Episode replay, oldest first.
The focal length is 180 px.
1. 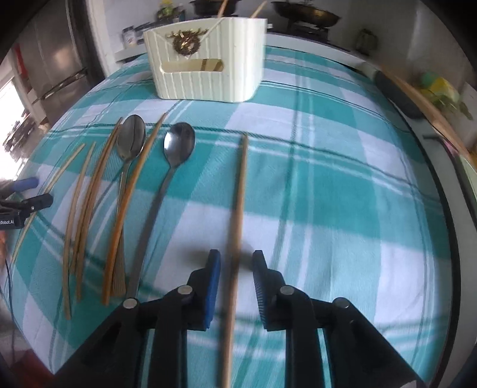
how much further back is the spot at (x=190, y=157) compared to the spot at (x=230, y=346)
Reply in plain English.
Around 8.0 cm deeper.
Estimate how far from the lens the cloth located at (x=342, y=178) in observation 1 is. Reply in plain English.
16.4 cm from the camera.
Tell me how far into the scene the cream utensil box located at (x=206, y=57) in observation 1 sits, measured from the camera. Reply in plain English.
Looks like 17.1 cm.
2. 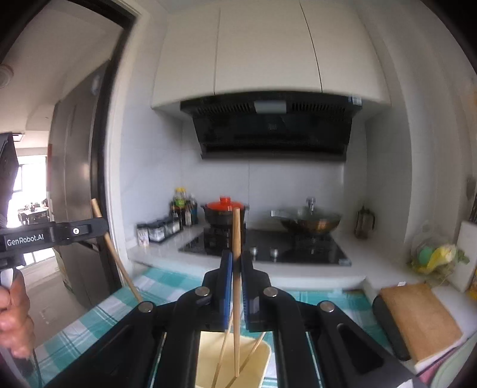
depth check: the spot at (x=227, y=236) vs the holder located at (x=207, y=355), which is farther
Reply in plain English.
It would be the spot at (x=227, y=236).
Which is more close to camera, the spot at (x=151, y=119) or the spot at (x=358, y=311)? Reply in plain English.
The spot at (x=358, y=311) is nearer the lens.
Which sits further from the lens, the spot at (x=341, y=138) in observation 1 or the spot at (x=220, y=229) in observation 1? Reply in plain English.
That would be the spot at (x=341, y=138) in observation 1.
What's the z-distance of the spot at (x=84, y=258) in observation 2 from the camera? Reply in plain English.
The camera is 82.7 cm from the spot at (x=84, y=258) in observation 2.
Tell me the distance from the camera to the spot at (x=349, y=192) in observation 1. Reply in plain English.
15.5 cm from the camera.
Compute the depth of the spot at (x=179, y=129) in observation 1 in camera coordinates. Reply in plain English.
Depth: 16.6 cm.
